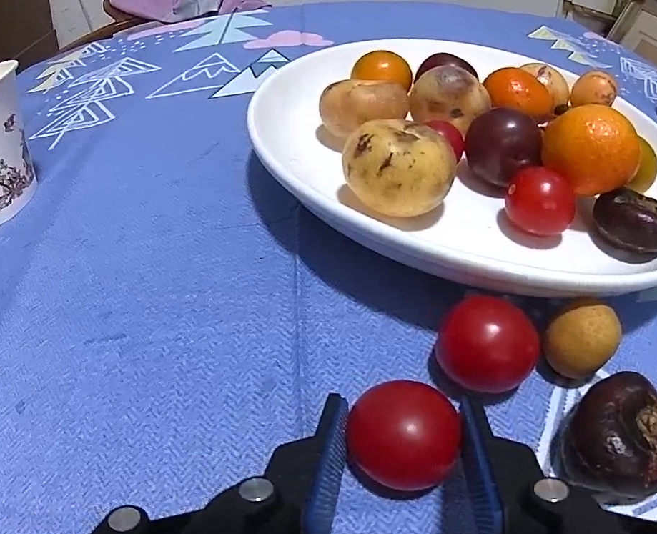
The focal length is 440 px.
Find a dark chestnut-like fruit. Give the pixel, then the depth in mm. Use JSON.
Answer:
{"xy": [625, 437], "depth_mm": 100}

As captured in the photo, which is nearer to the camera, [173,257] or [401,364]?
[401,364]

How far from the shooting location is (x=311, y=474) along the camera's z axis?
0.084 metres

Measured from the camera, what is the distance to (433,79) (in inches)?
8.14

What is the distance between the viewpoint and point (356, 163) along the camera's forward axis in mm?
164

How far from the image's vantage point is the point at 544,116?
224 mm

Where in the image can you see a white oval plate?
(294, 165)

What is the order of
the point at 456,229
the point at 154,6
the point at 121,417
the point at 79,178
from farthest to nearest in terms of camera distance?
the point at 154,6, the point at 79,178, the point at 456,229, the point at 121,417

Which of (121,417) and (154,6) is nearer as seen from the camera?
(121,417)

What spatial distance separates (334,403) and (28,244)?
19.1cm

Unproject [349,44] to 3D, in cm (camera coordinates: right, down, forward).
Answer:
(0.9, -15.7, 28.2)

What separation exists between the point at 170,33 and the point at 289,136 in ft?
1.168

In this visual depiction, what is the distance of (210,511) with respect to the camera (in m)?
0.071

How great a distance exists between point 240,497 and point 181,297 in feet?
0.352

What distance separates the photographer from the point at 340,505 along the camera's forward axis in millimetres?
111

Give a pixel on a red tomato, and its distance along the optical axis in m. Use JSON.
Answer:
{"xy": [487, 344], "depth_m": 0.123}

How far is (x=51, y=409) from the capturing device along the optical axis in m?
0.132

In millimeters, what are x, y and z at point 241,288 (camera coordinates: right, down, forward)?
(-34, 8, 171)

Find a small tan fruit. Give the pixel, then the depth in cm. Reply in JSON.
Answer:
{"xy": [582, 337], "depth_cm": 12.5}

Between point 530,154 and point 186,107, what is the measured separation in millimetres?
238

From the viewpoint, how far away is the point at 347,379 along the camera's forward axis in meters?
0.142
